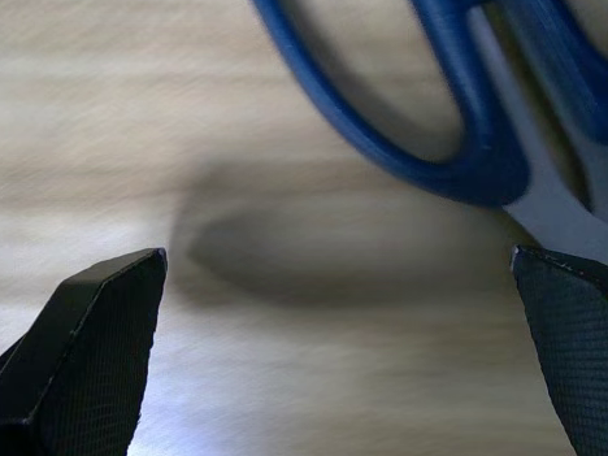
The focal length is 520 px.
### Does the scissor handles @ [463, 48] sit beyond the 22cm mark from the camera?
No

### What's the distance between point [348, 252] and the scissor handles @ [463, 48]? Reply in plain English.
I get 4.7cm.

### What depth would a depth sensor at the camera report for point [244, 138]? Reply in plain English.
Around 10.8cm.

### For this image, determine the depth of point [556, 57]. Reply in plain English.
About 10.1cm from the camera.

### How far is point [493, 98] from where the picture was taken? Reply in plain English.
Maybe 10.2cm.

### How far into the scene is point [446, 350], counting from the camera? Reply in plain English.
Approximately 10.6cm.

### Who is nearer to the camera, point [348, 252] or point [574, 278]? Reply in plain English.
Point [574, 278] is closest.

